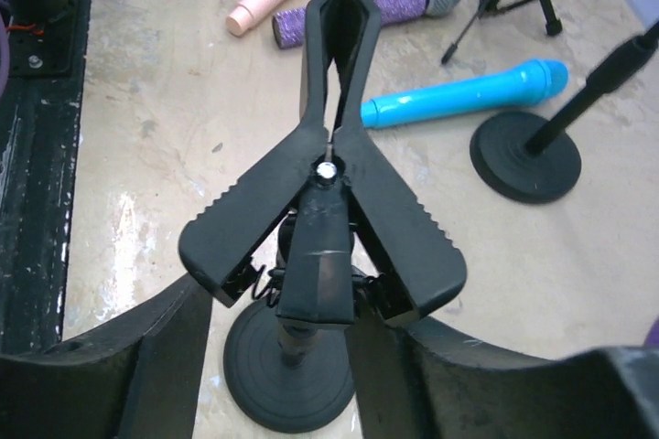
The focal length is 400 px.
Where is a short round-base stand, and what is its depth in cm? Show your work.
Position in the image: (534, 178)
Endpoints: (479, 126), (570, 190)
Size in the image = √((570 - 479)² + (190 - 126)²) = 111 px
Real size ≈ 10.6 cm
Depth = focal length · real size / size in the image = 400 · 10.6 / 111 = 38.2 cm
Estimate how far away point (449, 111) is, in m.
0.414
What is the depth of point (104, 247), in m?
0.359
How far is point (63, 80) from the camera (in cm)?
43.3
